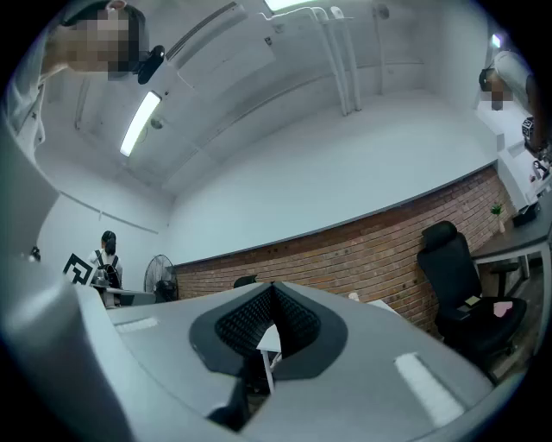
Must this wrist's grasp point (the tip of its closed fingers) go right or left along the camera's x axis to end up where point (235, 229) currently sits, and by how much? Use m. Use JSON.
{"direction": "left", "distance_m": 0.454}

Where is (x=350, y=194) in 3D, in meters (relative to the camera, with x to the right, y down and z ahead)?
(0.634, -0.198, 0.996)

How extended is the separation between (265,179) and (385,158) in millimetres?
1270

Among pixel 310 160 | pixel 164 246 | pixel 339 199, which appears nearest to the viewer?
pixel 339 199

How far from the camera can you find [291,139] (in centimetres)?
153.2

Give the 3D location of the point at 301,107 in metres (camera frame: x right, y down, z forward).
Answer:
(0.360, -1.526, 1.452)

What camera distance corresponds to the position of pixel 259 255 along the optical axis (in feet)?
4.467

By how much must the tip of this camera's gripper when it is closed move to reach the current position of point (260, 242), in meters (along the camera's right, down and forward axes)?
(-0.142, 0.180, 1.136)

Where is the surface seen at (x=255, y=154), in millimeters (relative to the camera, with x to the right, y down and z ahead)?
(-282, -923, 1746)

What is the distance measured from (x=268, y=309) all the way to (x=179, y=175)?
3017mm

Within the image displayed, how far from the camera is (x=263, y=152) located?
1.679 m

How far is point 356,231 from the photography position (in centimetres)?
100.5

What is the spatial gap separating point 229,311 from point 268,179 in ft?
4.850

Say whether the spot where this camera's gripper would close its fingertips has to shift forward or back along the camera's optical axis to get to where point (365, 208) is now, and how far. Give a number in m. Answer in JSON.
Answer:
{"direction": "forward", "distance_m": 0.801}

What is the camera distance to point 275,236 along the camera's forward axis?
118.9cm

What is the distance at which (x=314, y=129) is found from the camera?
142.2cm

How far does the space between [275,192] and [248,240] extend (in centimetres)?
57.6

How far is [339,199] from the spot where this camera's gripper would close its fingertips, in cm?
109.4

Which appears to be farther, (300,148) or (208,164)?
(208,164)

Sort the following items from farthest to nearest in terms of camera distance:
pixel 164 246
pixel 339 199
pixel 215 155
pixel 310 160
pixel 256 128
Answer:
pixel 164 246 → pixel 215 155 → pixel 256 128 → pixel 310 160 → pixel 339 199

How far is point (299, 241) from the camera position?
121.7 cm

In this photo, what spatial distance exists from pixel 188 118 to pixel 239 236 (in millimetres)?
1814

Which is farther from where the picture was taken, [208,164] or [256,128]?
[208,164]

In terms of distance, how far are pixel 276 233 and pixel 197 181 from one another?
83.77 inches

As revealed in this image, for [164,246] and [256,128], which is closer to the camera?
[256,128]

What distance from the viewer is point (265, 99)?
1341 millimetres

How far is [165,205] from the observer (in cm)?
249.9
